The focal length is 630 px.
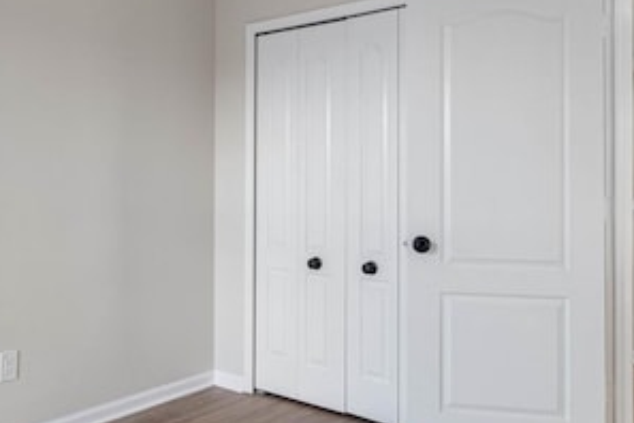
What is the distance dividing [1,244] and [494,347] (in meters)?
2.21

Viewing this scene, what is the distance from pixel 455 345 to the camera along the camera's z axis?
9.16ft

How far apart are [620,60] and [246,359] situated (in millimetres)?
2505

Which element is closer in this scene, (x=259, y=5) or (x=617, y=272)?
(x=617, y=272)

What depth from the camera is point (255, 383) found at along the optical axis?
12.3 ft

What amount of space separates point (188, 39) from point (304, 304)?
5.52 feet

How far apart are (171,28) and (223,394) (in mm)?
2146

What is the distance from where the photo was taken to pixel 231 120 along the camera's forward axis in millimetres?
3777

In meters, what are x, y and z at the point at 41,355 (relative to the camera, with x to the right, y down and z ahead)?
(-1.31, 0.68, 2.95)

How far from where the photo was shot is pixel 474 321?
109 inches

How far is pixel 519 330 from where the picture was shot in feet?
8.90

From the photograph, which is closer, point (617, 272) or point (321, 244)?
point (617, 272)

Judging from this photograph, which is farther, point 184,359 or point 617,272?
point 184,359

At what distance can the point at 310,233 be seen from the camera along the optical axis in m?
3.52

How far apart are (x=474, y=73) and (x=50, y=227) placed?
2.07 metres

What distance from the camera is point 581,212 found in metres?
2.62

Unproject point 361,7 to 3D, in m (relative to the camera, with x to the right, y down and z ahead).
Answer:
(0.23, -1.06, 3.24)

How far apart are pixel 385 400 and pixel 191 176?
166cm

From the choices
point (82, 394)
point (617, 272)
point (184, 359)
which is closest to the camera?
point (617, 272)

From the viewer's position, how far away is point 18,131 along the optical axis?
9.20ft

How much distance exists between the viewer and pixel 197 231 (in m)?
3.75

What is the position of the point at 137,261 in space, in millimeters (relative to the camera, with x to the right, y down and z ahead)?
(-980, 269, 3385)

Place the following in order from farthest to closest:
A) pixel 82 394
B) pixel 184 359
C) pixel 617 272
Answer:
pixel 184 359, pixel 82 394, pixel 617 272
